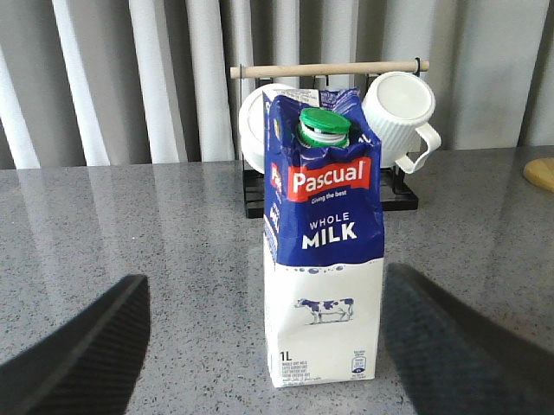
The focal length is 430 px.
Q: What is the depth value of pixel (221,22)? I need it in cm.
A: 64.6 cm.
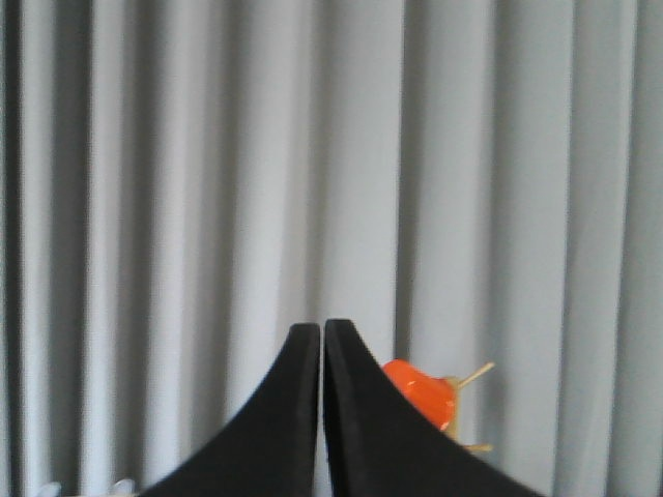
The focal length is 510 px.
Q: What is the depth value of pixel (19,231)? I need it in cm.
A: 60.9 cm.
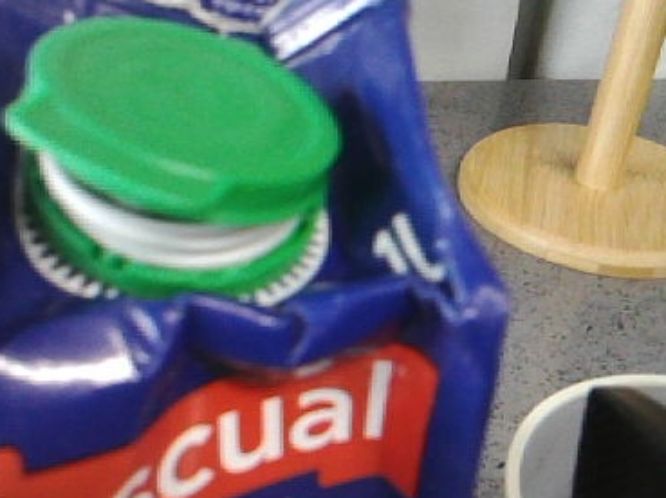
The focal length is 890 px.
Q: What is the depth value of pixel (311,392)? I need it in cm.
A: 7.4 cm.
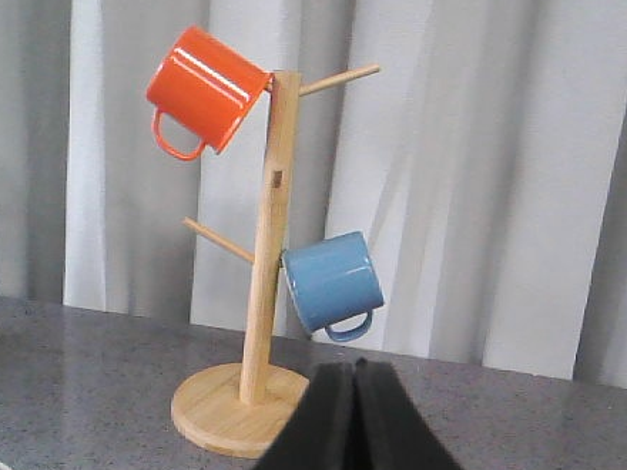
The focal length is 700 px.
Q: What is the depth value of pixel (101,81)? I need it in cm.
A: 68.1 cm.
